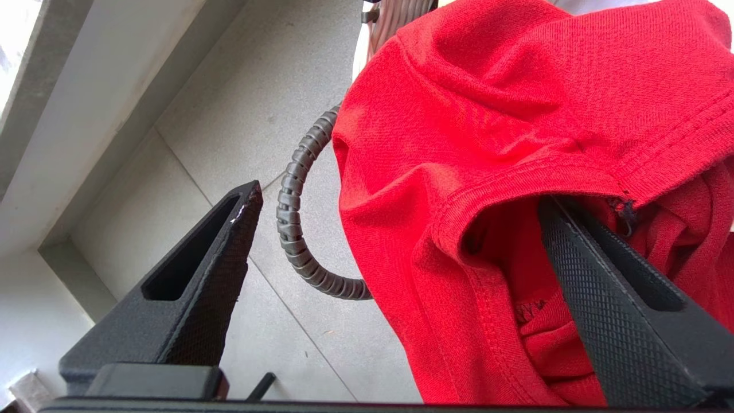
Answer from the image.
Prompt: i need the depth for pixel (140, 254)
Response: roughly 94.6 centimetres

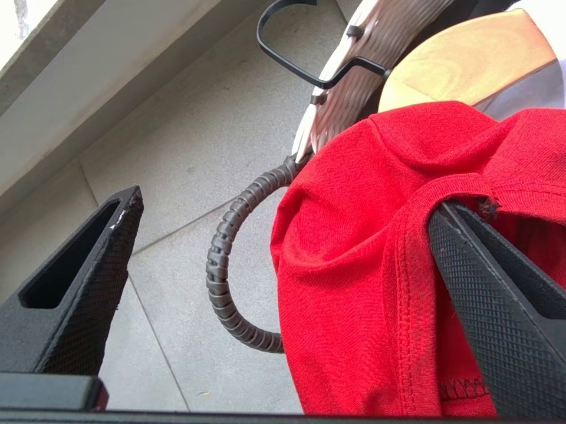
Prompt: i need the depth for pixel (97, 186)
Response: roughly 76.6 centimetres

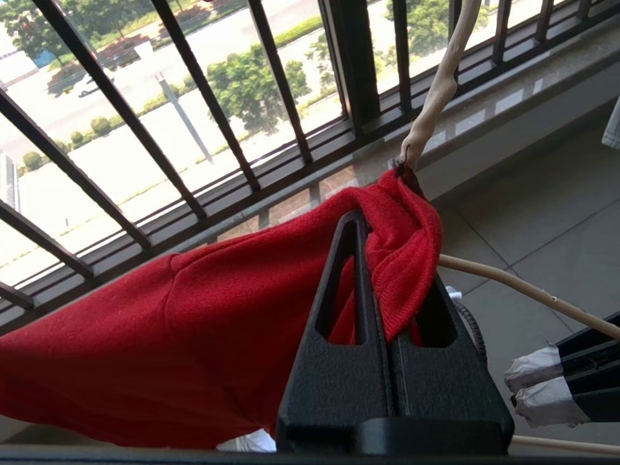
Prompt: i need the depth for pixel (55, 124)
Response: roughly 67.6 centimetres

